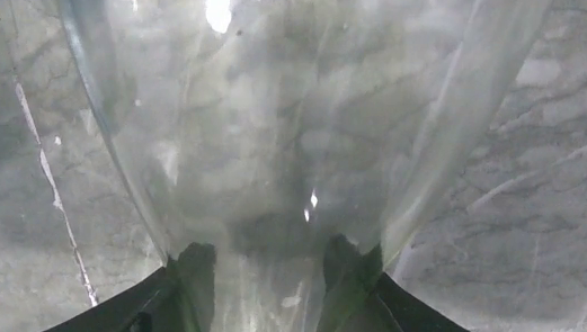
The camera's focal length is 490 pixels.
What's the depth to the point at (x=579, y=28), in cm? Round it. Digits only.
11
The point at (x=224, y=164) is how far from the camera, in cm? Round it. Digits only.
15
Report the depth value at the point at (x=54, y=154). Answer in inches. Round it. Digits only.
7
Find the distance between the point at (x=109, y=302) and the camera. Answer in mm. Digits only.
97
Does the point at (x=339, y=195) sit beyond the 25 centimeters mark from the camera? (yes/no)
No
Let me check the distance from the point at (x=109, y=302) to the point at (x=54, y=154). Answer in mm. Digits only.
88
